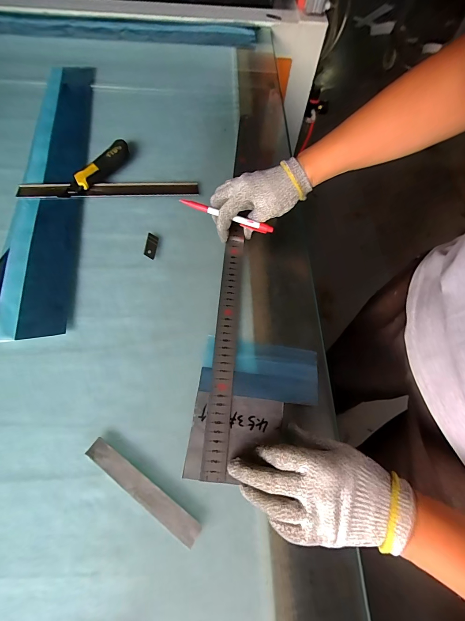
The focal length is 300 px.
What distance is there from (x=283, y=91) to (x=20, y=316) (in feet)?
3.265

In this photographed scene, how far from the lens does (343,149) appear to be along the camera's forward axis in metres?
0.376

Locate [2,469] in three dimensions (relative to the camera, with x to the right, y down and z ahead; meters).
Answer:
(-0.249, 0.172, 0.321)

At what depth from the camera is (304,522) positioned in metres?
0.267

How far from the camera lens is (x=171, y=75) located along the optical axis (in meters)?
0.877

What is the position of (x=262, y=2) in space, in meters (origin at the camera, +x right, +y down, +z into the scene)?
(0.084, -0.864, 0.832)

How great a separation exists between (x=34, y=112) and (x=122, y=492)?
0.733 meters

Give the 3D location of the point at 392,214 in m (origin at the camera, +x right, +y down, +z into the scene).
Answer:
(0.822, -0.493, 1.522)

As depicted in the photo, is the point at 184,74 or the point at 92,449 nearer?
the point at 92,449

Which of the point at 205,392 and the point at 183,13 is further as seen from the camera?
the point at 183,13

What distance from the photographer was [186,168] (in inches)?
21.52

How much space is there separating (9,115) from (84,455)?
69.6 cm

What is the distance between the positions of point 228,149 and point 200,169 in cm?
7.4

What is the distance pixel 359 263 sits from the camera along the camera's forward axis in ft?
5.112

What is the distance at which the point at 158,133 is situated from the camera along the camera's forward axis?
23.12 inches

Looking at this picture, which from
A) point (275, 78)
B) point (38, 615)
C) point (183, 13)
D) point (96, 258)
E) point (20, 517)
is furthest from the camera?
point (275, 78)

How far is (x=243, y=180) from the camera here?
40.3 centimetres

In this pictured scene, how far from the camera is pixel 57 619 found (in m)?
0.266

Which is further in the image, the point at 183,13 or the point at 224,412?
the point at 183,13

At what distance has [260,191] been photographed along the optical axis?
401mm

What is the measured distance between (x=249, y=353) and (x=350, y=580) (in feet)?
0.799

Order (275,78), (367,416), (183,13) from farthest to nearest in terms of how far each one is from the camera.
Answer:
1. (367,416)
2. (275,78)
3. (183,13)

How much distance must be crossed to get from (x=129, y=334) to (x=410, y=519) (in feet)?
1.185
